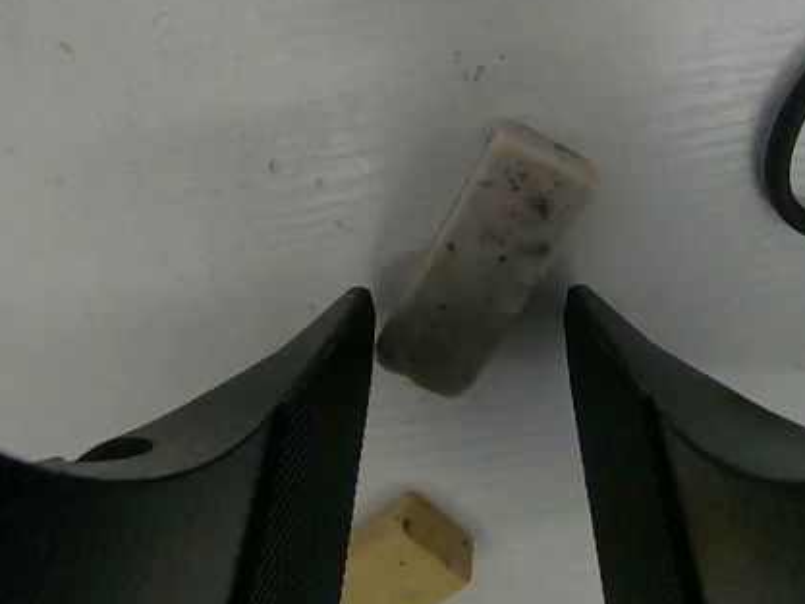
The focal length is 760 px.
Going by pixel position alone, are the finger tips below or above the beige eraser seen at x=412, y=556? above
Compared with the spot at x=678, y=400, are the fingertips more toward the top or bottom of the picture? top
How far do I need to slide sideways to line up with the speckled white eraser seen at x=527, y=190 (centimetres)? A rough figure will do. right 1 cm
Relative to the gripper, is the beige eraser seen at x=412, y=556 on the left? yep
